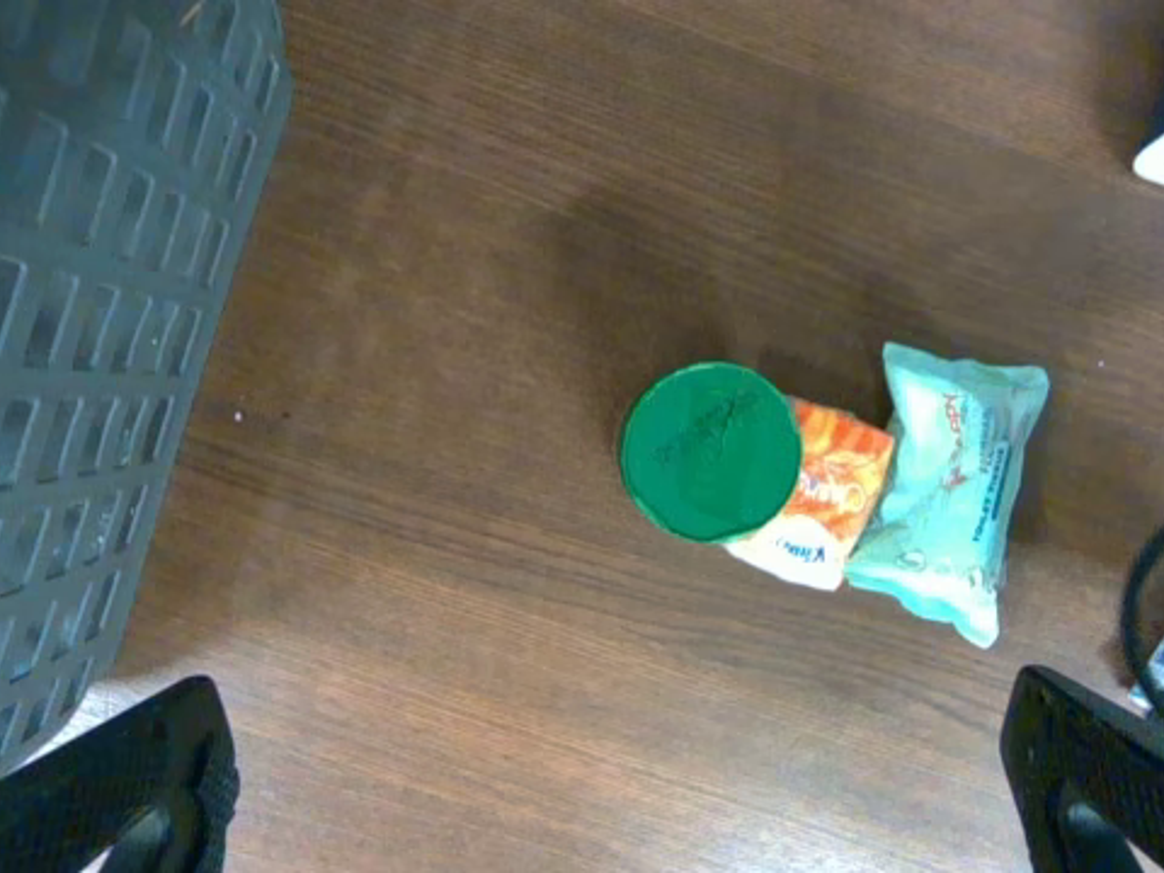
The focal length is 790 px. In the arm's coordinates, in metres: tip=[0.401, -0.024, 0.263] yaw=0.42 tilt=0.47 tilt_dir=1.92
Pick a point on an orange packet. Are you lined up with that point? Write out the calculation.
Orange packet: at (801, 546)
Where the gripper would land: (598, 519)
Offset right in the picture ≈ 0.087 m
Offset up in the picture ≈ -0.009 m
Picture right, in the arm's axes = (cos(yaw), sin(yaw)) = (cos(0.42), sin(0.42)) = (0.913, 0.408)
Picture up, in the arm's axes = (-sin(yaw), cos(yaw)) = (-0.408, 0.913)
Move = offset right × picture right + offset up × picture up = 0.087 × (0.913, 0.408) + (-0.009) × (-0.408, 0.913) = (0.083, 0.027) m
Target = tip + move = (0.401, -0.024) + (0.083, 0.027) = (0.484, 0.003) m
Length of the move = √(0.083² + 0.027²) = 0.087 m
Lined up (within 0.02 m)? 0.087 ≥ 0.02, so no
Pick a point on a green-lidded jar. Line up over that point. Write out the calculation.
Green-lidded jar: at (709, 435)
Where the gripper would land: (598, 519)
Offset right in the picture ≈ 0.039 m
Offset up in the picture ≈ 0.037 m
Picture right, in the arm's axes = (cos(yaw), sin(yaw)) = (cos(0.42), sin(0.42)) = (0.913, 0.408)
Picture up, in the arm's axes = (-sin(yaw), cos(yaw)) = (-0.408, 0.913)
Move = offset right × picture right + offset up × picture up = 0.039 × (0.913, 0.408) + 0.037 × (-0.408, 0.913) = (0.021, 0.050) m
Target = tip + move = (0.401, -0.024) + (0.021, 0.050) = (0.422, 0.026) m
Length of the move = √(0.021² + 0.050²) = 0.054 m
Lined up before the move (within 0.02 m)? 0.054 ≥ 0.02, so no
